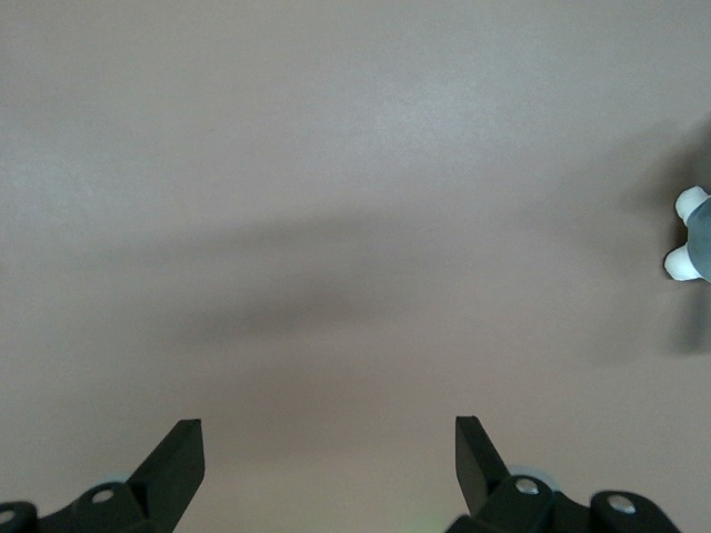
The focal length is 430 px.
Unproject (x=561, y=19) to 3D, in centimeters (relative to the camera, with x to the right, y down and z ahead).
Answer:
(22.2, -27.2, 46.5)

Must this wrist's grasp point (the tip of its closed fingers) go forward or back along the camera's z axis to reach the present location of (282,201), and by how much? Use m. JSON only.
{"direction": "forward", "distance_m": 0.353}

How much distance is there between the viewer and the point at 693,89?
0.478 metres

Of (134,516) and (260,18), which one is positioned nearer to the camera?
(134,516)

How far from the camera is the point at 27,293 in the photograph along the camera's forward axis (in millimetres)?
550

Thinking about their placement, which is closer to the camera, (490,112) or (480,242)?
(490,112)

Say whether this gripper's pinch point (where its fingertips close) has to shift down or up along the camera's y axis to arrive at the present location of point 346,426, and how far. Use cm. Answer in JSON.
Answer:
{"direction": "down", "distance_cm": 15.7}

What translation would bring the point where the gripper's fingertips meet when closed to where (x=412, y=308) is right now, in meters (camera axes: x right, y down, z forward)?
(0.080, -0.009, 0.381)

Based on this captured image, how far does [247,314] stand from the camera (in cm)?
55.2

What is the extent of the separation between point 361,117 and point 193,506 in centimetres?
59.0

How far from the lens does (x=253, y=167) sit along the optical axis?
1.668 ft

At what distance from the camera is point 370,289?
1.773 ft

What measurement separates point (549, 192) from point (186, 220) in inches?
17.28

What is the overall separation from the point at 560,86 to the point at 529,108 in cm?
4.1

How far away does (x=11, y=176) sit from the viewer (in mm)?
516

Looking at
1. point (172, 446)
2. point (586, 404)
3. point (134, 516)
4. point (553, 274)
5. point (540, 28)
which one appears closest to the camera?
point (134, 516)

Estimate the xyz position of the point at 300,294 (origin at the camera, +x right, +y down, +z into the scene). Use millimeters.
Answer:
(-73, 34, 544)

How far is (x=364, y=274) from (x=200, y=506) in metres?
0.424

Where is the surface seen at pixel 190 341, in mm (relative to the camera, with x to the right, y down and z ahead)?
(-220, 96, 561)

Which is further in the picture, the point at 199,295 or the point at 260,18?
the point at 199,295

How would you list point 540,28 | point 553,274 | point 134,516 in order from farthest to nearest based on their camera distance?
1. point 553,274
2. point 540,28
3. point 134,516

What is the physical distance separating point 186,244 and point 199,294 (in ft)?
0.215

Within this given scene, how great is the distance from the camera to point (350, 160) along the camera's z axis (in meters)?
0.505

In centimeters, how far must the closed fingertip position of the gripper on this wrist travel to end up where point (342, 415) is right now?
44.2

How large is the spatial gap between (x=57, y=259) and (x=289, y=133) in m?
0.337

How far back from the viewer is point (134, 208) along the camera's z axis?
1.714 feet

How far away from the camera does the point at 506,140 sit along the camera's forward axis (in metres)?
0.496
